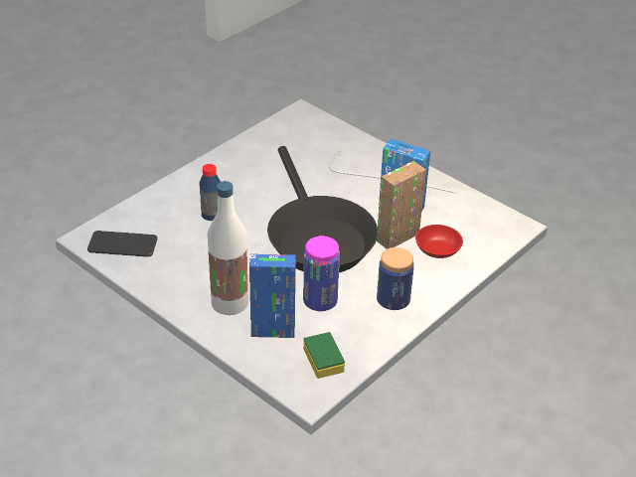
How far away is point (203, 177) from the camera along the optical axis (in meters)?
2.326

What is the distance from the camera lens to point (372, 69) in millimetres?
4084

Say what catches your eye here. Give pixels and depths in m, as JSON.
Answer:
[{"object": "bowl", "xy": [438, 240], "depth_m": 2.343}]

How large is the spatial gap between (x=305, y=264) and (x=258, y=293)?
0.417ft

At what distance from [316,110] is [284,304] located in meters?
0.824

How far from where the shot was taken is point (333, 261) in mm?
2089

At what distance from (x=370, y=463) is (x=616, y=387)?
2.377 feet

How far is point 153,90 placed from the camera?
3.931 meters

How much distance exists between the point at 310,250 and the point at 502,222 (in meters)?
0.541

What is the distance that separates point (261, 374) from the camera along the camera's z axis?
6.680ft

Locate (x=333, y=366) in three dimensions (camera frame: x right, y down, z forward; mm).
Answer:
(29, 243, 2020)

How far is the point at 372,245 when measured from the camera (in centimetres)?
226.2

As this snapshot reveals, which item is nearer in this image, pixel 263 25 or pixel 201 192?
pixel 201 192

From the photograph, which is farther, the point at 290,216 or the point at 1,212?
the point at 1,212

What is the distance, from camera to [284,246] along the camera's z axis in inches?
91.20

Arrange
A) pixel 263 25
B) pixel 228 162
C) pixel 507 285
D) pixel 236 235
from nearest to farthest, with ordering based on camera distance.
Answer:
1. pixel 236 235
2. pixel 228 162
3. pixel 507 285
4. pixel 263 25

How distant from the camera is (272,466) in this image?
2634mm

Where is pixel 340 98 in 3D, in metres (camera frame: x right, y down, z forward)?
(0.082, -0.514, 3.918)
